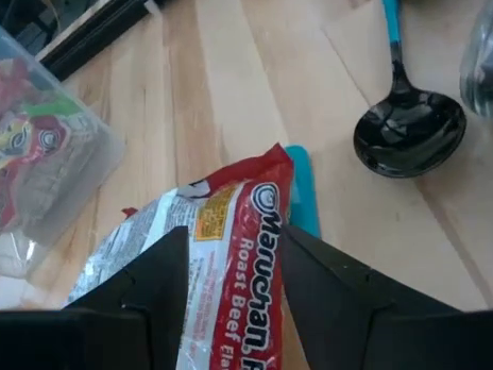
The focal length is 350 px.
### What planar move lines the claw up with the ramen pack at (221,269), no forward motion?
0.00 m to the left and 0.02 m down

### what is distance of the ramen pack at (221,269) to the camera
0.13 m

